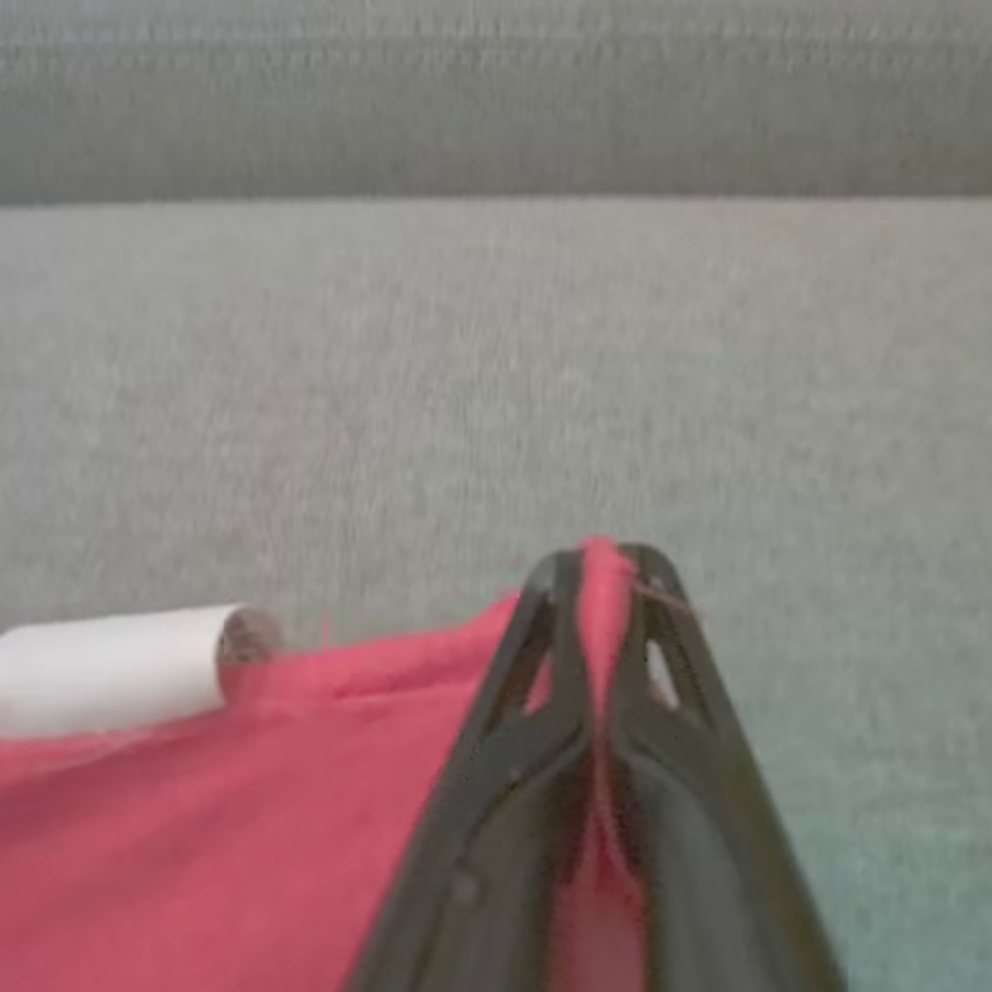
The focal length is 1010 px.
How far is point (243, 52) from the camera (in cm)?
33.2
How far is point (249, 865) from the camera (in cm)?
13.3
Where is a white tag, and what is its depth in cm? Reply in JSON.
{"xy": [116, 670], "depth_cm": 14.5}
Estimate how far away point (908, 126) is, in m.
0.330
